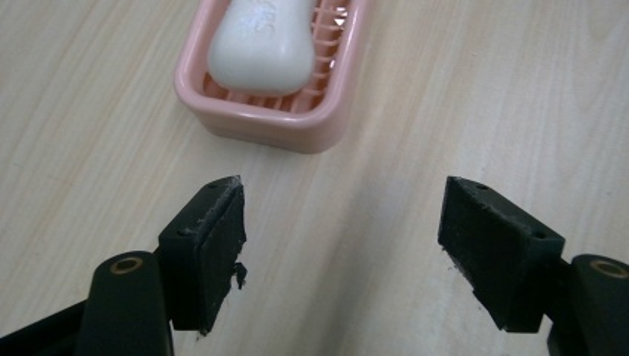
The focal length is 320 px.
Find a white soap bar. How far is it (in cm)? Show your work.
Pixel: (260, 52)
Edge pixels: (209, 48), (313, 48)
Size in the image = 313 - 209 = 104 px
True size ~ 4.7 cm
Distance = focal length * true size / size in the image = 320 * 4.7 / 104 = 14.5 cm
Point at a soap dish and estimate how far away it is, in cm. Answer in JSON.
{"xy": [297, 122], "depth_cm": 14.5}
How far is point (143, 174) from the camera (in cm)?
18.1
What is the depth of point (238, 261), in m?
0.165
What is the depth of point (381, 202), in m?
0.165
